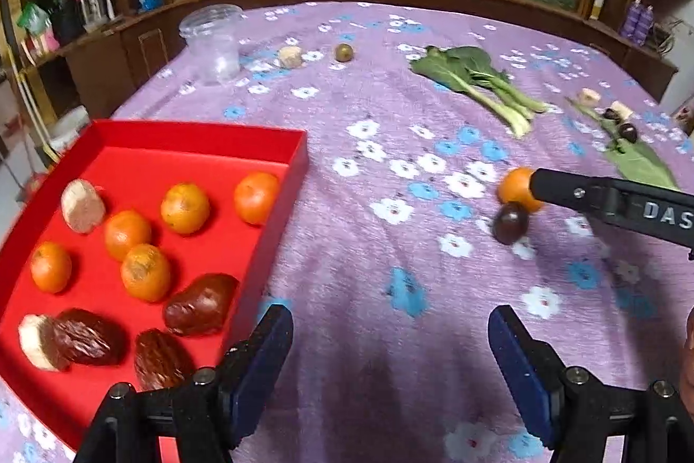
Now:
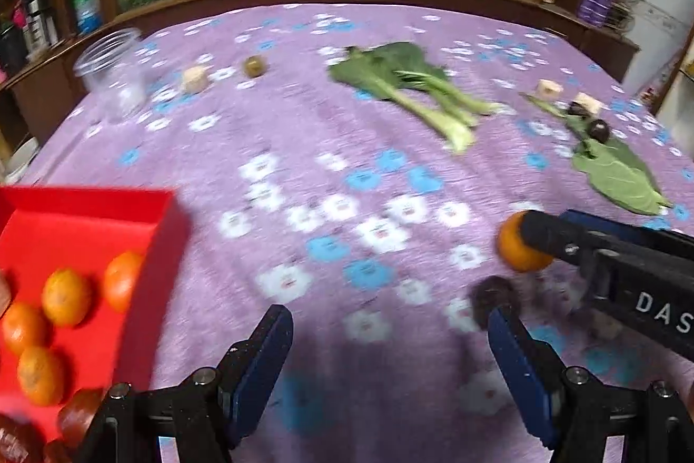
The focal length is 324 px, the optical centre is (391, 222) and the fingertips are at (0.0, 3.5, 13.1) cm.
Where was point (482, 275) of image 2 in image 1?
[537, 221]
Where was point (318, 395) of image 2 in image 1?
[420, 289]
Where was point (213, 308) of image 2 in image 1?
[332, 224]
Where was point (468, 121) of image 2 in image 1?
[526, 115]
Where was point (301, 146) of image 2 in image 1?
[396, 117]
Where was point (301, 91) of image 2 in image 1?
[388, 78]
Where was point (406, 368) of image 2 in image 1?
[485, 276]
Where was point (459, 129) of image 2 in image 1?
[520, 120]
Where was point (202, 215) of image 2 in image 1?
[316, 159]
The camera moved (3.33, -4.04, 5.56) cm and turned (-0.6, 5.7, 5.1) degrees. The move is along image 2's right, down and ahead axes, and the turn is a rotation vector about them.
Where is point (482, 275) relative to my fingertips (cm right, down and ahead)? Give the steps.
In image 1: (537, 221)
Lens distortion: small
With the camera's turn undone = (537, 221) rotated by (0.6, -5.7, -5.1) degrees = (499, 207)
Shift in y = 207 - 275 = -68 px
Pixels from centre = 207 - 222 = -15 px
Depth = (focal length * move down - pixels from centre * move ahead) / shift = (324 * (-4.04) - (-15) * 5.56) / (-68) = (-1308.96 - (-83.4)) / (-68) = -1225.56 / (-68) = 18.0 cm
Right of the camera ≈ 5.3 cm
Down from the camera ≈ 3.0 cm
Offset = (right, down, depth) - fingertips = (5.3, 3.0, 18.0) - (0.0, 3.5, 13.1) = (5.3, -0.5, 4.9) cm
Is that point where the fingertips would close? no
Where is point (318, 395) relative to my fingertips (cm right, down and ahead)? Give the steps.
In image 1: (420, 289)
Lens distortion: too large to triangulate
Estimated depth ≈ 12.5 cm
Right of the camera ≈ -3.2 cm
Down from the camera ≈ 7.5 cm
Offset = (right, down, depth) - fingertips = (-3.2, 7.5, 12.5) - (0.0, 3.5, 13.1) = (-3.2, 4.0, -0.6) cm
Is that point where the fingertips would close? no
